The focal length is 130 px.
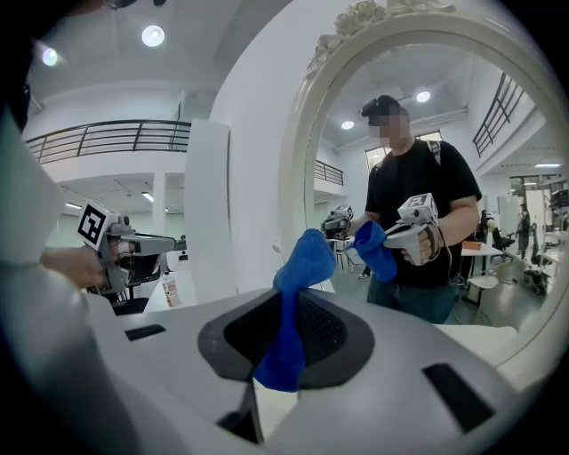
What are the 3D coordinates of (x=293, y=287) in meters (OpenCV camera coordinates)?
(0.005, 0.050, 0.102)

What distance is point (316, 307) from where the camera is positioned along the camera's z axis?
7.7 centimetres

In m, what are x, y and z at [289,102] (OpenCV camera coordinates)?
(0.006, -0.343, 0.301)

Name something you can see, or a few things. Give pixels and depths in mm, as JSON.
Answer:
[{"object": "cloth", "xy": [289, 331], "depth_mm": 95}]

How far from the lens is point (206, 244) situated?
0.681 m

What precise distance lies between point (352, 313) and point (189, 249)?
0.797 metres

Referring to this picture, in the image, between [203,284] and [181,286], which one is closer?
[203,284]

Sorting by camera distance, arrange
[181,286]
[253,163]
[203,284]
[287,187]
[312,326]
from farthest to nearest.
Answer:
[181,286] > [203,284] > [253,163] > [287,187] > [312,326]

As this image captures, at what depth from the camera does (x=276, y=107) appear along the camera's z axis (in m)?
0.347

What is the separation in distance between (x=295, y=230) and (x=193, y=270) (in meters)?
0.686

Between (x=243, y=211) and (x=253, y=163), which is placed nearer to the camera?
(x=253, y=163)

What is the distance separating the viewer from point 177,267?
1.554m

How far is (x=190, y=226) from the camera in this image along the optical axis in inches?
24.97

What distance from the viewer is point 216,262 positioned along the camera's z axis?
70.8 cm

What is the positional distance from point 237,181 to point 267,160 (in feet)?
0.977

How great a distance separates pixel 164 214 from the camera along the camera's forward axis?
2.076 m

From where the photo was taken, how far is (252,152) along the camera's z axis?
48.9cm

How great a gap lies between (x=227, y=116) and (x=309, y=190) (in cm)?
116.6
